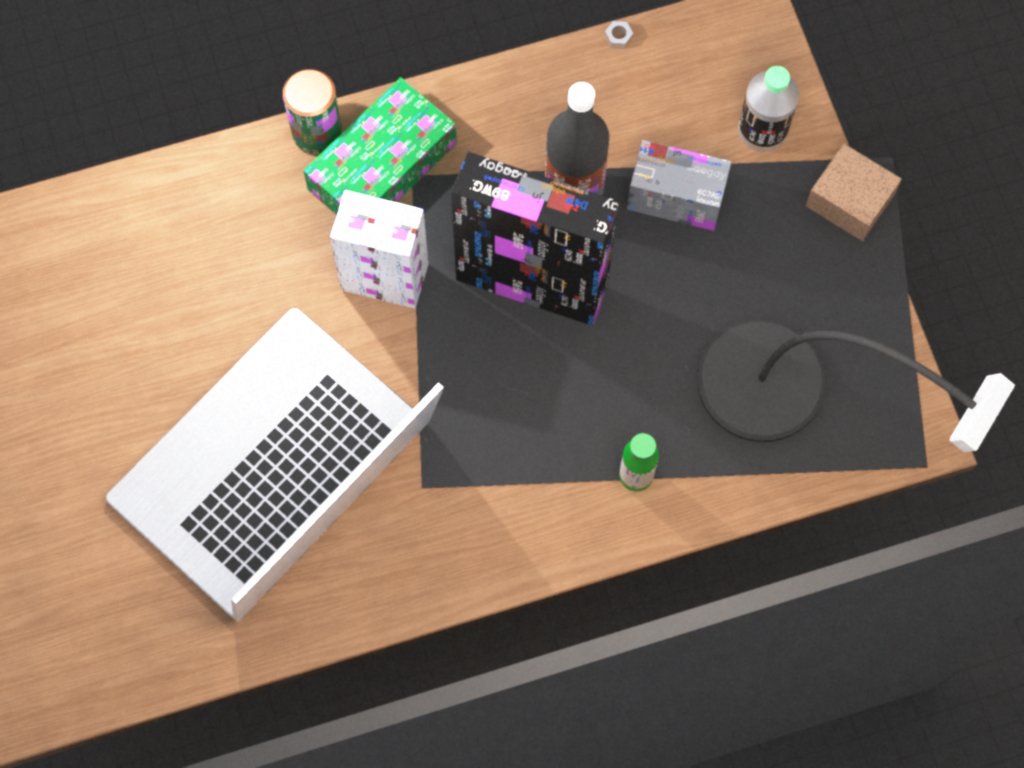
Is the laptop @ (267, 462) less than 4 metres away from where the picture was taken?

yes

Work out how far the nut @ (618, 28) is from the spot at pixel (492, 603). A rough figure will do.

0.8 metres

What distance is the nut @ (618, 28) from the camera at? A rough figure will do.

2.7 metres

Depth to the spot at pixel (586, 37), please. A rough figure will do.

2.7 metres

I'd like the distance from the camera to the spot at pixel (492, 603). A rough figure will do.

2.5 metres

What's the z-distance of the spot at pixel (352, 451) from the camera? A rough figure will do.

2.5 metres

